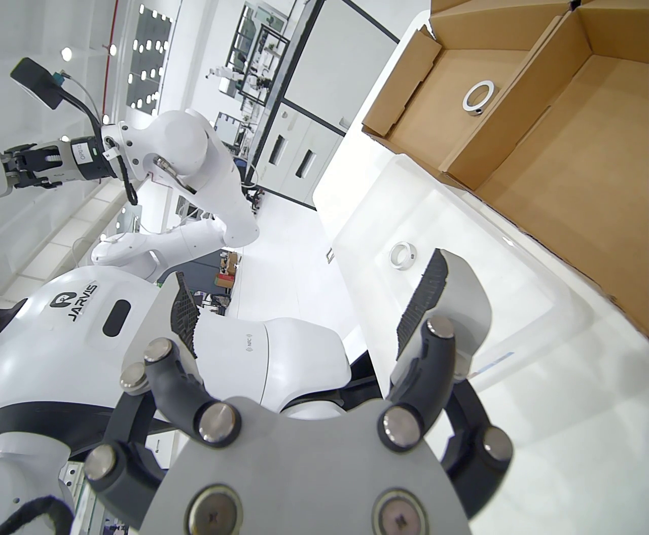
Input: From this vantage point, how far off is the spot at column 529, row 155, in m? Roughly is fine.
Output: I'd say 0.28m.
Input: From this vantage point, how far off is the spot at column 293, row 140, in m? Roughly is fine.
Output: I'd say 0.97m.
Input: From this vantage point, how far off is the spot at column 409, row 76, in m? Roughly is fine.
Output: I'd say 0.50m.
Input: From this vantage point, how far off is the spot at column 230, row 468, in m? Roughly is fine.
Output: I'd say 0.05m.
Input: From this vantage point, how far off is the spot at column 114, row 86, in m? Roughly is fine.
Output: I'd say 4.99m.
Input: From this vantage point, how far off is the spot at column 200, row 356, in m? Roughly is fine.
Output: I'd say 0.42m.
